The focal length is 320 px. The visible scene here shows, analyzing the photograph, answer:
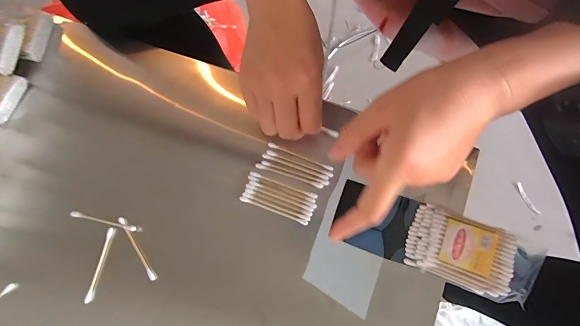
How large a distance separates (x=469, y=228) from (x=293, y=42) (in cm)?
23.1

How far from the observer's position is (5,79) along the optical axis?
35.9 centimetres

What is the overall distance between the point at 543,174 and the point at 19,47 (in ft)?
3.236

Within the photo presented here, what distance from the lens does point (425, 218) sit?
0.996 ft

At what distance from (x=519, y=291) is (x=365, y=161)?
0.608ft

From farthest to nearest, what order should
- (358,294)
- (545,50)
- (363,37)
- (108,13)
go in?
(363,37) > (108,13) > (358,294) > (545,50)

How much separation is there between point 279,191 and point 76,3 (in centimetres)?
30.4

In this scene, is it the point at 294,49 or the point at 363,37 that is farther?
the point at 363,37

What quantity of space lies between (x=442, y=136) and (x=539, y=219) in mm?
719

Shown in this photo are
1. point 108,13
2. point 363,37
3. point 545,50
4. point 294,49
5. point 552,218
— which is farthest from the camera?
point 363,37

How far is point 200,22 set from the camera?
1.302ft

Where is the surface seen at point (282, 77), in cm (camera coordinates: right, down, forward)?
(-0.6, -7.1, 26.6)

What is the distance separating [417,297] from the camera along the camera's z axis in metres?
0.305

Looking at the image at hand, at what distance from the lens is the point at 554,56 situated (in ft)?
0.670

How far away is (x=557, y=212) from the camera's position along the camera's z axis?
0.705 m

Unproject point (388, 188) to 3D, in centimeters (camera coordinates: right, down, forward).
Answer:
(6.8, 1.8, 22.1)

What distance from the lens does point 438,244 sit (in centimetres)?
29.5

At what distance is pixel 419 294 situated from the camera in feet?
1.002

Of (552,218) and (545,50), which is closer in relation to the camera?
(545,50)

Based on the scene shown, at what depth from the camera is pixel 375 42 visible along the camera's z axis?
2.832 feet

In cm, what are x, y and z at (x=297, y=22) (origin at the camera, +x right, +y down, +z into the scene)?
(0.6, -11.9, 27.0)

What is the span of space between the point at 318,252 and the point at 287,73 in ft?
0.556

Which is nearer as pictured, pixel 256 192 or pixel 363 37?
pixel 256 192
